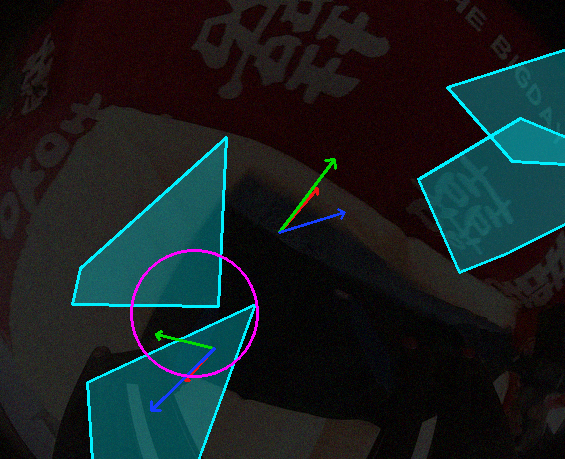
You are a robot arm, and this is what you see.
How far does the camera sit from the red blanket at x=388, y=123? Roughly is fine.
About 20 centimeters from the camera.

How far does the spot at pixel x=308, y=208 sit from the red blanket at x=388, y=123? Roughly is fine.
Straight line: 15 centimeters.

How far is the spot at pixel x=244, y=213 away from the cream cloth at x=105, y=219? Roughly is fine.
Just about 16 centimeters.

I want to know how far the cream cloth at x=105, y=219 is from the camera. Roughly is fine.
About 18 centimeters from the camera.

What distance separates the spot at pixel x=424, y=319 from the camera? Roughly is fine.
Roughly 26 centimeters from the viewpoint.

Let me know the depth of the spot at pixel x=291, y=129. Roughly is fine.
The depth is 24 centimeters.

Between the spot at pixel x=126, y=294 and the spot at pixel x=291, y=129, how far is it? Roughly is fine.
Around 26 centimeters, point to point.

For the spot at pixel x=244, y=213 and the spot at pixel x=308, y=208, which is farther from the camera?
The spot at pixel x=308, y=208 is farther.

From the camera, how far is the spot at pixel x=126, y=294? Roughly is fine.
That's 17 centimeters.

